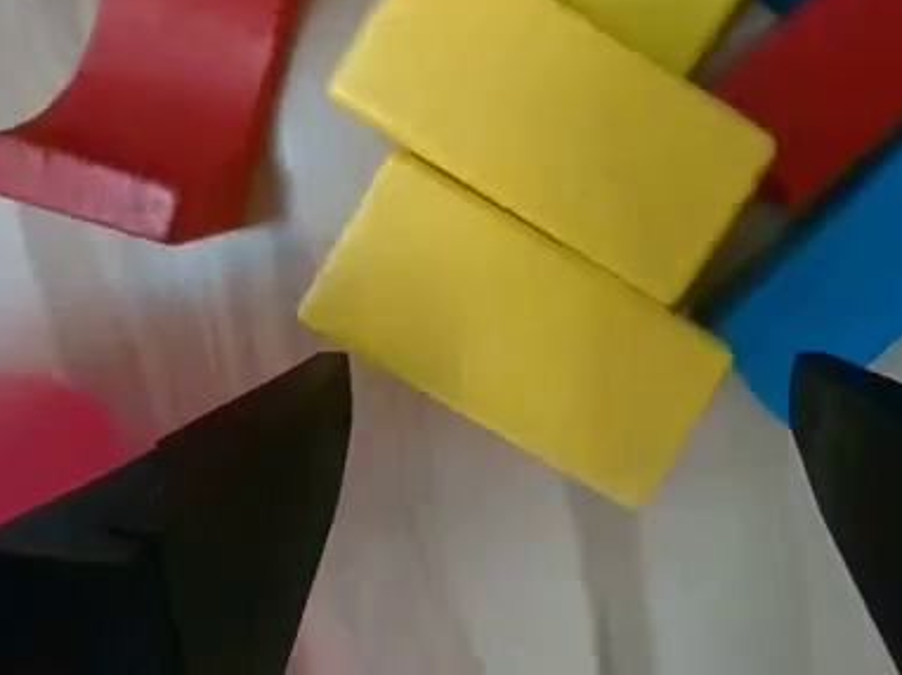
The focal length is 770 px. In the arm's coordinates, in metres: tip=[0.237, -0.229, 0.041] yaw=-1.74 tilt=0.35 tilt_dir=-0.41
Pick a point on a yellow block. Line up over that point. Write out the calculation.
Yellow block: at (452, 296)
Spot straight below the gripper: (559, 386)
Gap right in the image ≈ -0.016 m
Gap up in the image ≈ 0.014 m
Image right, in the arm's axes = (cos(yaw), sin(yaw)) = (cos(-1.74), sin(-1.74)) = (-0.168, -0.986)
Image up, in the arm's axes = (-sin(yaw), cos(yaw)) = (0.986, -0.168)
Move = gap right * image right + gap up * image up = -0.016 * (-0.168, -0.986) + 0.014 * (0.986, -0.168) = (0.016, 0.013) m
Target = tip + move = (0.237, -0.229) + (0.016, 0.013) = (0.253, -0.216) m
Length of the move = sqrt(0.016^2 + 0.013^2) = 0.021 m
Lined up before the move (within 0.02 m)? 0.021 >= 0.02, so no
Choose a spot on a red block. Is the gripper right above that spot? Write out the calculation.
Red block: at (855, 60)
Spot straight below the gripper: (559, 386)
Gap right in the image ≈ 0.051 m
Gap up in the image ≈ 0.051 m
Image right, in the arm's axes = (cos(yaw), sin(yaw)) = (cos(-1.74), sin(-1.74)) = (-0.168, -0.986)
Image up, in the arm's axes = (-sin(yaw), cos(yaw)) = (0.986, -0.168)
Move = gap right * image right + gap up * image up = 0.051 * (-0.168, -0.986) + 0.051 * (0.986, -0.168) = (0.042, -0.059) m
Target = tip + move = (0.237, -0.229) + (0.042, -0.059) = (0.279, -0.288) m
Length of the move = sqrt(0.042^2 + (-0.059)^2) = 0.072 m
Lined up (within 0.02 m)? 0.072 >= 0.02, so no
